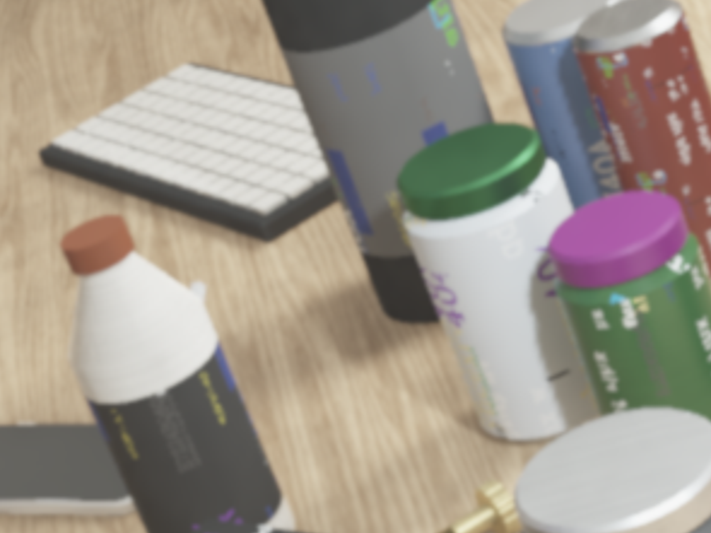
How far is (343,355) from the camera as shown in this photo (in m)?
1.249

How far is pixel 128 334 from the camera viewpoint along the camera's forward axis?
3.432ft

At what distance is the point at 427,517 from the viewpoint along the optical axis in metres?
1.082

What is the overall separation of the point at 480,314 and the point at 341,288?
0.255 metres

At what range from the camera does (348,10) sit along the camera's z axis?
3.847 feet

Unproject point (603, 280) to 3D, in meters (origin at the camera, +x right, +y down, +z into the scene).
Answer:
(0.100, 0.006, 1.000)

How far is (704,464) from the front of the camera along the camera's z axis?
0.843 metres

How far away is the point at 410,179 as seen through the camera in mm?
1075

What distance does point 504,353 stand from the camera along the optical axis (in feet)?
3.544

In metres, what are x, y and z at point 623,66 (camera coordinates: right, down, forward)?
(0.121, -0.091, 1.131)

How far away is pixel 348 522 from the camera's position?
43.36 inches

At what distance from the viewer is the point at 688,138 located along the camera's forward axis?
1.147 metres

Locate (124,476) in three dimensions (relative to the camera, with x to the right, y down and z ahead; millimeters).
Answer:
(-102, 92, 1085)
